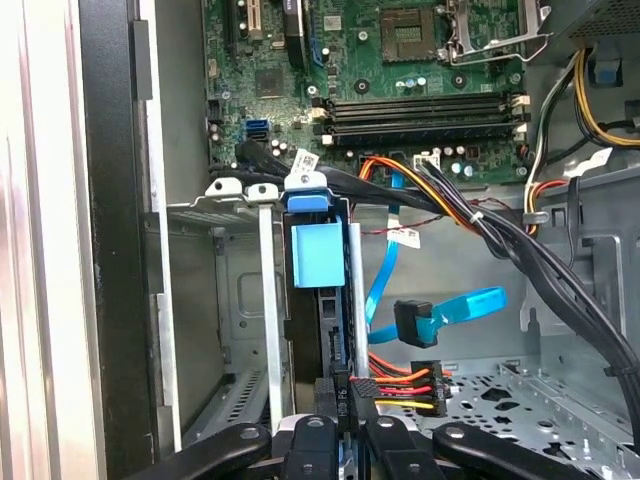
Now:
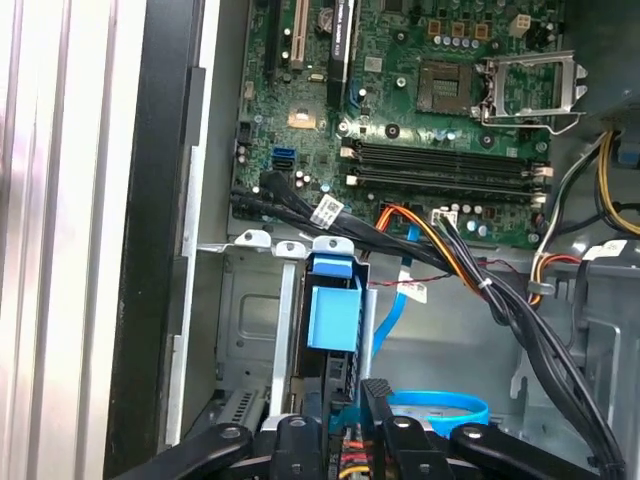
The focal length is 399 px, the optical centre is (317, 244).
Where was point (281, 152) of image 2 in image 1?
[254, 124]
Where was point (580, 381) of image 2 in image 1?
[588, 297]
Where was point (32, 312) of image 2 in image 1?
[33, 325]
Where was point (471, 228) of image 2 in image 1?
[456, 170]
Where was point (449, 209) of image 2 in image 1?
[430, 153]
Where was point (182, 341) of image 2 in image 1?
[166, 299]
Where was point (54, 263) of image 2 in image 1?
[47, 273]
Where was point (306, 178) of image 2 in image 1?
[282, 146]
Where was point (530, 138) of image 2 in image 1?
[502, 71]
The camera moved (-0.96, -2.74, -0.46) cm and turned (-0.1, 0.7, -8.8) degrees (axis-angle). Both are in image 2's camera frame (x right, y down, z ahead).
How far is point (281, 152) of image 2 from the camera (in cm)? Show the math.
Same point in image 1: (254, 124)
Lens distortion: small
Without the rotation = (254, 124) rotated by (0.1, -0.7, 8.8) degrees = (268, 114)
Shift in y = 114 − 152 = -38 px
Pixels from centre = 114 − 244 = -130 px
Depth = (focal length × move down − pixels from centre × move ahead) ÷ shift = (399 × (-2.74) − (-130) × (-0.46)) ÷ (-38) = (-1093.26 − 59.8) ÷ (-38) = -1153.06 ÷ (-38) = 30.3 cm
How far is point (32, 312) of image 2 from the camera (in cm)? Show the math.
Same point in image 1: (33, 325)
Lens distortion: small
Without the rotation = (33, 325) rotated by (0.1, -0.7, 8.8) degrees = (17, 280)
Shift in y = 280 − 312 = -32 px
Pixels from centre = 280 − 244 = 36 px
Depth = (focal length × move down − pixels from centre × move ahead) ÷ shift = (399 × (-2.74) − 36 × (-0.46)) ÷ (-32) = (-1093.26 − (-16.56)) ÷ (-32) = -1076.7 ÷ (-32) = 33.6 cm
